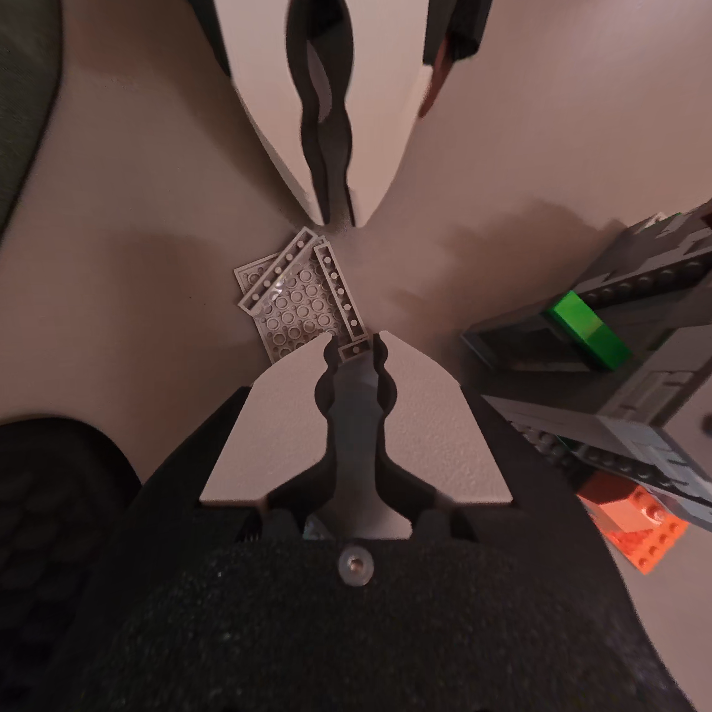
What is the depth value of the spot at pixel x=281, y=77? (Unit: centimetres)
10 centimetres.
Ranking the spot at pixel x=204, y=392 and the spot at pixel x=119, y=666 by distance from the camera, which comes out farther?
The spot at pixel x=204, y=392.
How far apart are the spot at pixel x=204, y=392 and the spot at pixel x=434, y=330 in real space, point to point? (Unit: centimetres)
12 centimetres.
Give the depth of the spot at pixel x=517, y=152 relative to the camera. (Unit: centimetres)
16 centimetres.
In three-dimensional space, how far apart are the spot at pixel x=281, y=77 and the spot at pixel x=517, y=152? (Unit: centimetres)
13 centimetres.
